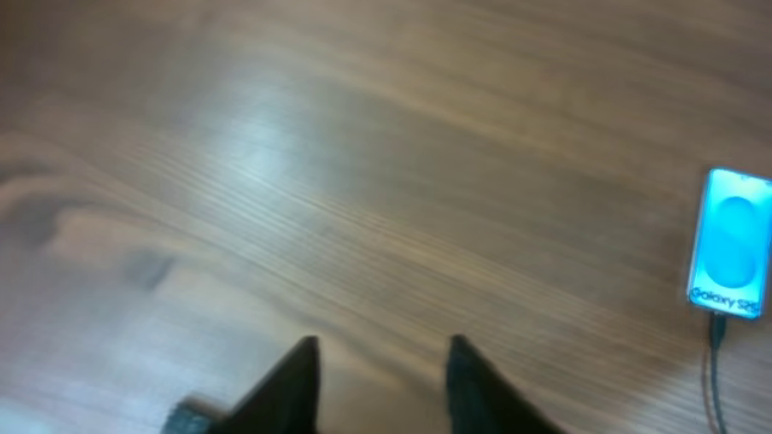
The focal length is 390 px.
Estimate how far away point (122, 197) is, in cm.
40.4
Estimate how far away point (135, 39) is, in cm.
43.1
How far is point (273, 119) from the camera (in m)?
0.42
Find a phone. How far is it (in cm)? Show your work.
Location: (730, 253)
Edge pixels: (722, 313), (744, 174)
Size in the image = √((744 − 722)² + (313 − 174)²) = 141 px
Physical size ≈ 14.9 cm
Depth = focal length × physical size ÷ size in the image = 390 × 14.9 ÷ 141 = 41.2 cm
